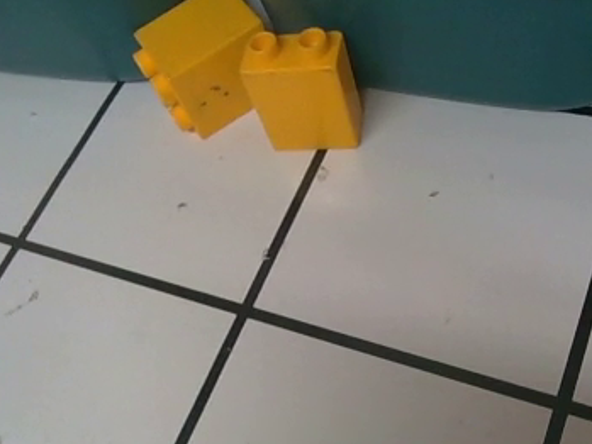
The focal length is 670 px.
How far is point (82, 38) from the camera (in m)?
0.24
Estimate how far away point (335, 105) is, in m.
0.21
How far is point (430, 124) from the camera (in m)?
0.23
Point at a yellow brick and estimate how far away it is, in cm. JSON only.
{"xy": [189, 51], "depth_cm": 22.8}
